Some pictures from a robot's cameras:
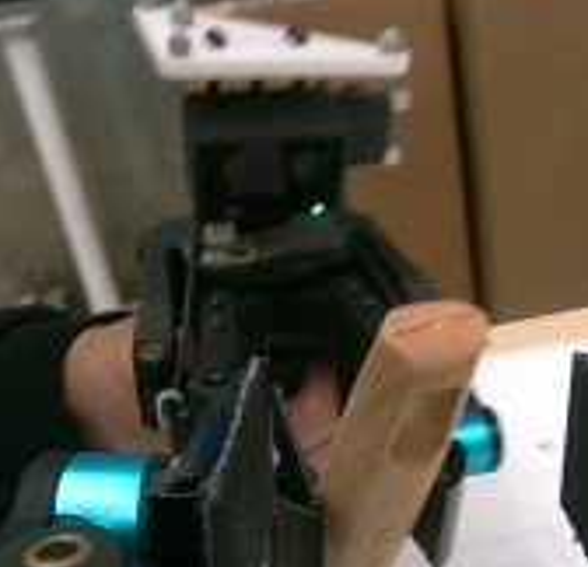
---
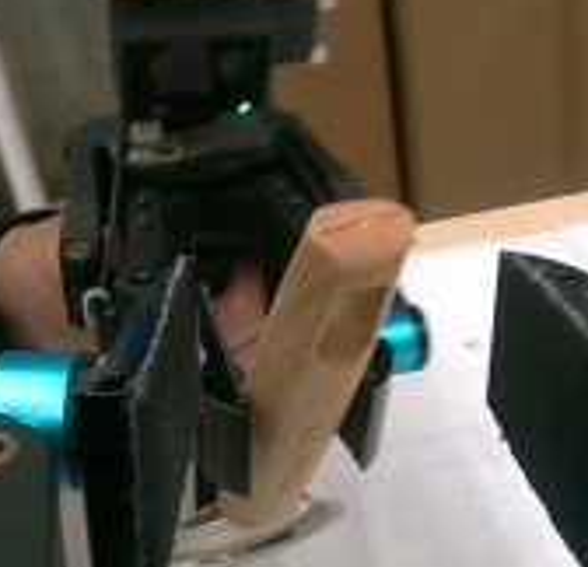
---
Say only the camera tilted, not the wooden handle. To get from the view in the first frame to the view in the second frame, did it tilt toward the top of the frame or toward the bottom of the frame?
Toward the bottom of the frame

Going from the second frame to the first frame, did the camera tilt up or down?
Up

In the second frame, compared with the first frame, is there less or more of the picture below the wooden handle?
More

